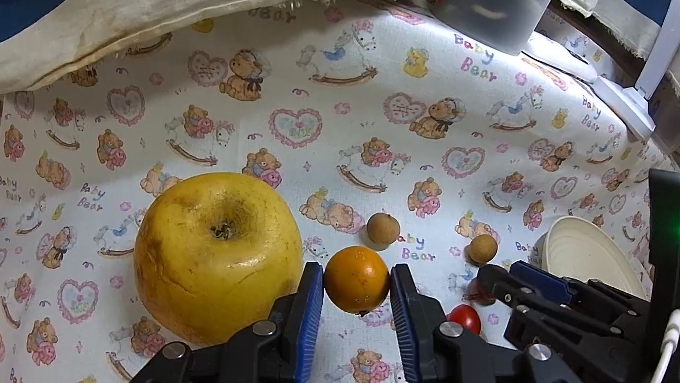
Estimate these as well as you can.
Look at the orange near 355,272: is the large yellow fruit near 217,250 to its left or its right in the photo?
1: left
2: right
1: left
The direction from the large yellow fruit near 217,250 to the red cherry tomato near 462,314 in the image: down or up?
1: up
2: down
2: down
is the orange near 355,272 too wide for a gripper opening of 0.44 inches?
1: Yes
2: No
1: Yes
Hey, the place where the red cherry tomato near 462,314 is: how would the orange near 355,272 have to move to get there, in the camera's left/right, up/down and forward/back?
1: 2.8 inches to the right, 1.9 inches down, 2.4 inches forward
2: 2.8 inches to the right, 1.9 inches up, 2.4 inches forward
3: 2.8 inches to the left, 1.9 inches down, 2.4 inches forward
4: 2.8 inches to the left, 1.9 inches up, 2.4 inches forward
1: 2.8 inches to the right, 1.9 inches down, 2.4 inches forward
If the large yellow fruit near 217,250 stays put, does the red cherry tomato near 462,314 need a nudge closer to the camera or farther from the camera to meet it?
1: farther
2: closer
2: closer
